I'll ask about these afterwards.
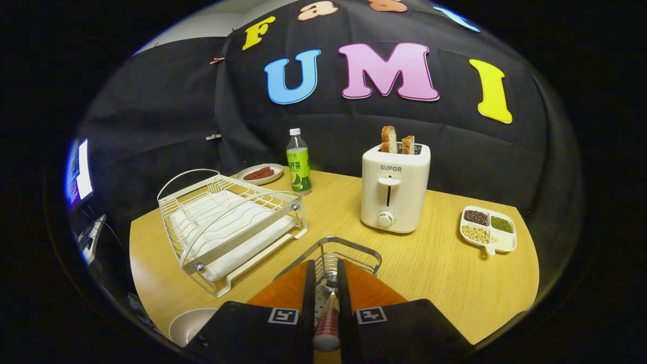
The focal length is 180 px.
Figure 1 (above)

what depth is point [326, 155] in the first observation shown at 28.6 inches.
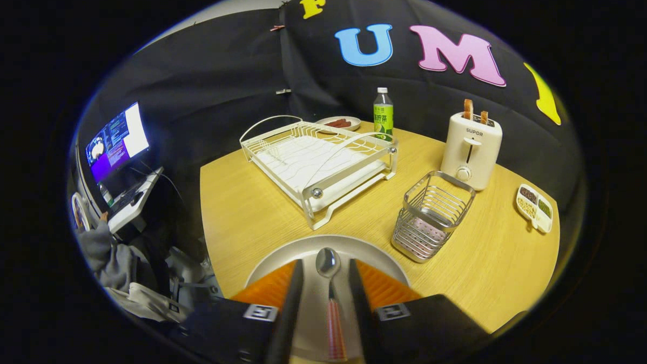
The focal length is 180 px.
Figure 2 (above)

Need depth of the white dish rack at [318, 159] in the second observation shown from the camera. 19.1 inches.
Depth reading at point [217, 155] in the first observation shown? 38.7 inches.
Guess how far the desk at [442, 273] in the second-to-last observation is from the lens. 7.6 inches.
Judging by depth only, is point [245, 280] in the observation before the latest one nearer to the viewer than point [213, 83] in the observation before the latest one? Yes.
